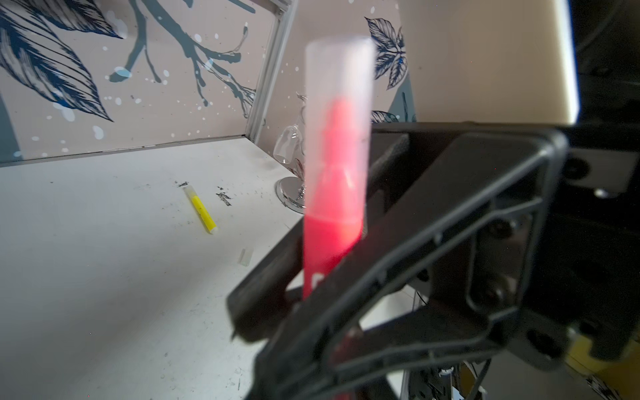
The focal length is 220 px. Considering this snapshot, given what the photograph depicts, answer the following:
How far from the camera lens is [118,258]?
0.335 metres

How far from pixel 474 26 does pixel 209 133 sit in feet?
2.581

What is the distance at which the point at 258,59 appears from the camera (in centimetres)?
73.1

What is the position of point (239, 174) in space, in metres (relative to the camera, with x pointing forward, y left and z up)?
(0.630, 0.221, 0.054)

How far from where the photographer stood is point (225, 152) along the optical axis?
2.257ft

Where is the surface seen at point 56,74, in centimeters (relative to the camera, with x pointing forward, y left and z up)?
(39.5, 46.3, 20.0)

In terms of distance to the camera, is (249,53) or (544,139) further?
(249,53)

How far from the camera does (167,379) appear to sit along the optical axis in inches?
10.19

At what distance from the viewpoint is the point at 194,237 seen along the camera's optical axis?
16.37 inches

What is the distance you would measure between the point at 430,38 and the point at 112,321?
1.331 ft

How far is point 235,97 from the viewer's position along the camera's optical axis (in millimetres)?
745

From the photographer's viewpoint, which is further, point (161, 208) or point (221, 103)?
point (221, 103)

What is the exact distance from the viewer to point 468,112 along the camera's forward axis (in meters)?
0.081

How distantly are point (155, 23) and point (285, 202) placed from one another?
1.508ft

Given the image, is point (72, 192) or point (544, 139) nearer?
point (544, 139)

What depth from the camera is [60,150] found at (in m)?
0.447

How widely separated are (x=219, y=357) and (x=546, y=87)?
1.244 feet

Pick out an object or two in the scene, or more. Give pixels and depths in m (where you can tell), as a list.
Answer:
- loose translucent cap (245,256)
- white table (103,277): 0.308 m
- translucent whitish tube cap (338,103)
